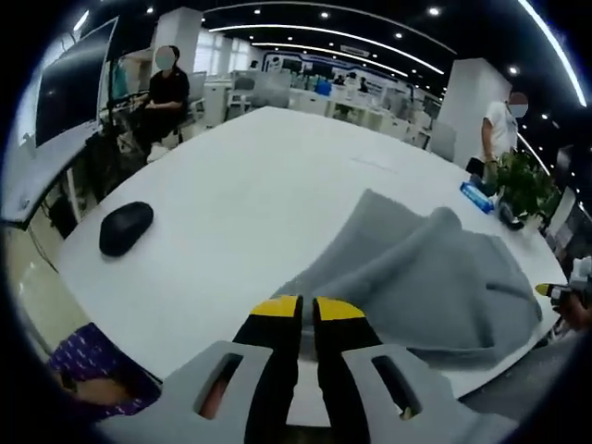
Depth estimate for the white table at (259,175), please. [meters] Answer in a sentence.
The image puts the white table at (259,175) at a depth of 0.368 metres.
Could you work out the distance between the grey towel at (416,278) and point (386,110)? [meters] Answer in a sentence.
From the grey towel at (416,278) to point (386,110) it is 3.463 metres.
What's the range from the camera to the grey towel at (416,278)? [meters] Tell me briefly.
The grey towel at (416,278) sits 0.218 metres from the camera.
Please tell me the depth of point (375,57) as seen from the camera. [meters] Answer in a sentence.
From where the picture was taken, point (375,57) is about 4.226 metres away.
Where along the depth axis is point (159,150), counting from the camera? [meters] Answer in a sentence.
From where the picture was taken, point (159,150) is about 1.154 metres away.
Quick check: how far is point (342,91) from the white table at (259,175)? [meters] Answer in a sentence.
From point (342,91) to the white table at (259,175) it is 3.088 metres.
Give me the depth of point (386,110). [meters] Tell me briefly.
The camera depth at point (386,110) is 2.832 metres.
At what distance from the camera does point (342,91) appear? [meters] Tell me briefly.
Point (342,91) appears at a camera distance of 2.679 metres.
